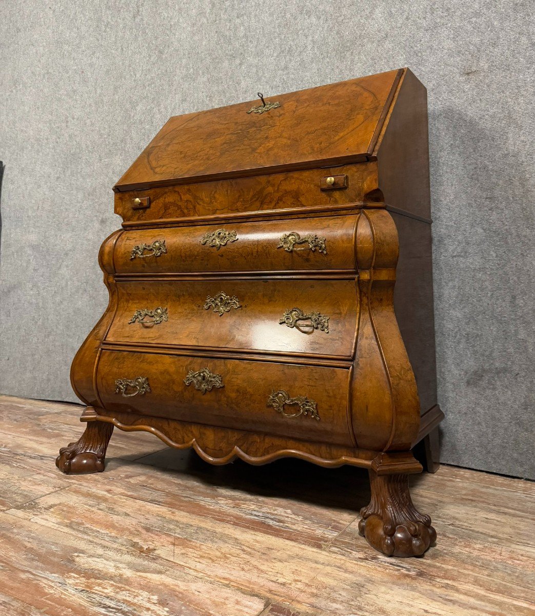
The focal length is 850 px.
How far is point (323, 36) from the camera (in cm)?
255.6
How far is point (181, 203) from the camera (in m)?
2.16
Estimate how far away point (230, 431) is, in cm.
204.1
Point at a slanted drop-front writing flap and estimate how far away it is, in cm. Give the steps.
Position in the image: (268, 135)
Endpoints: (117, 182), (388, 106)
Apparent size = √((388 - 117)² + (182 - 106)²) = 281 px
True size ≈ 69.8 cm
Depth = focal length · true size / apparent size = 850 · 69.8 / 281 = 211.1 cm
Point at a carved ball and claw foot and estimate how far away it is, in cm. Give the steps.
Position in the image: (394, 518)
Endpoints: (371, 470), (413, 555)
Apparent size = √((413 - 371)² + (555 - 470)²) = 95 px
True size ≈ 20.1 cm
Depth = focal length · true size / apparent size = 850 · 20.1 / 95 = 179.8 cm
